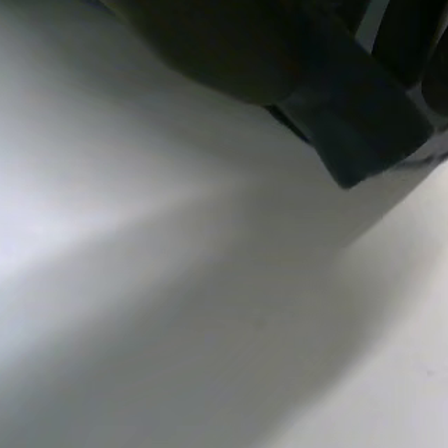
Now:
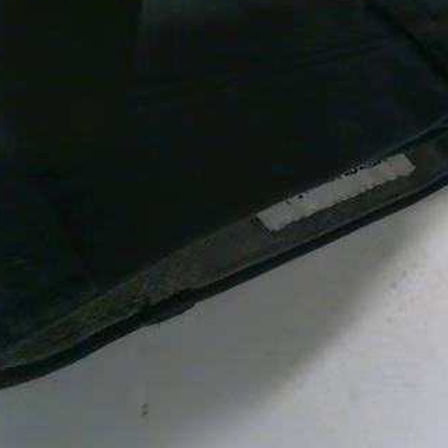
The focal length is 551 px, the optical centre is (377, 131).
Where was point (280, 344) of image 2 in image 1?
[333, 289]
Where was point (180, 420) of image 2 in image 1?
[279, 329]
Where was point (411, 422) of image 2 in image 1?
[417, 337]
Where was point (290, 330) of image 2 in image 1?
[339, 280]
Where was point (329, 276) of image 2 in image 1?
[361, 247]
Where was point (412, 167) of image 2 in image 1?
moved
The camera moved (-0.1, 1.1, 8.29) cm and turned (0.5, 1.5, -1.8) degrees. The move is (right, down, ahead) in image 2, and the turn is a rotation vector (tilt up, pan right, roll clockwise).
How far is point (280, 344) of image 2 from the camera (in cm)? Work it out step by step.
Match in image 1: (333, 289)
Lens distortion: small
Corrected for the turn = (333, 289) rotated by (-0.5, -1.5, 1.8) degrees = (313, 293)
Shift in y = 293 - 344 = -51 px
Pixels from centre = 293 - 131 = 162 px
Depth = (focal length * move down - pixels from centre * move ahead) / shift = (551 * 1.1 - 162 * 8.29) / (-51) = (606.1 - 1342.98) / (-51) = -736.88 / (-51) = 14.4 cm
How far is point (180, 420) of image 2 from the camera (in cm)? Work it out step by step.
Match in image 1: (279, 329)
Lens distortion: small
Corrected for the turn = (279, 329) rotated by (-0.5, -1.5, 1.8) degrees = (257, 332)
Shift in y = 332 - 420 = -88 px
Pixels from centre = 332 - 131 = 201 px
Depth = (focal length * move down - pixels from centre * move ahead) / shift = (551 * 1.1 - 201 * 8.29) / (-88) = (606.1 - 1666.29) / (-88) = -1060.19 / (-88) = 12.0 cm
